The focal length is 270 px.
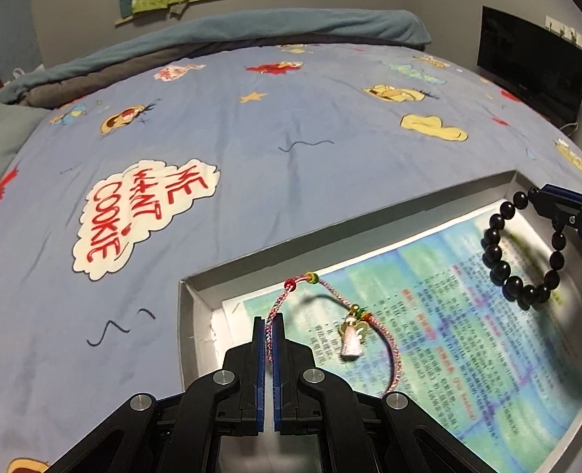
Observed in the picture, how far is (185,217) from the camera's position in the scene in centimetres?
20.2

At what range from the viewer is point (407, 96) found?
39.0 centimetres

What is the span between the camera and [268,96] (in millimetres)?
384

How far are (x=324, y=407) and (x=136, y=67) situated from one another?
3.309 ft

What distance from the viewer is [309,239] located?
0.476 feet

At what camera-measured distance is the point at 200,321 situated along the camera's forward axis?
0.130 m

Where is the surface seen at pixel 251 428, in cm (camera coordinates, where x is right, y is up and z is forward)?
(-0.9, -5.0, 5.6)

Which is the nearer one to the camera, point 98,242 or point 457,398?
point 457,398

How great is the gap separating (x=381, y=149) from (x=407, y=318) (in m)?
0.184

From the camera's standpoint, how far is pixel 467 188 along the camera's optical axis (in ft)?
0.557

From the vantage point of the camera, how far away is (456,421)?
0.095 meters

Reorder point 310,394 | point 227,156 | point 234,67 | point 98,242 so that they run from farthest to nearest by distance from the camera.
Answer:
point 234,67 > point 227,156 > point 98,242 > point 310,394

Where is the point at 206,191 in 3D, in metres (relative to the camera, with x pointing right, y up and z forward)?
(-0.073, 0.040, 0.224)

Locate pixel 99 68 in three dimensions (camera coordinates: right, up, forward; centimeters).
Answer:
(-64.4, 61.8, 61.7)

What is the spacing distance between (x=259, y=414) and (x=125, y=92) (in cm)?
75.3

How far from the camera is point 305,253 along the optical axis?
14.9 cm

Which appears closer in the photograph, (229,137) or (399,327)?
(399,327)

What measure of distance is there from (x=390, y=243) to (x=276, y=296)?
8.4 centimetres

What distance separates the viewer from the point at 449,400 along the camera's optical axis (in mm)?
103

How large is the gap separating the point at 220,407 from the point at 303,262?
0.329 feet

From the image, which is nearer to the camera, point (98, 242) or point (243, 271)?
point (243, 271)

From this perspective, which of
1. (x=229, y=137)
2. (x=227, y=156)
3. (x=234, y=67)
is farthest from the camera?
(x=234, y=67)

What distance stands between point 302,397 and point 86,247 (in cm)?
21.9
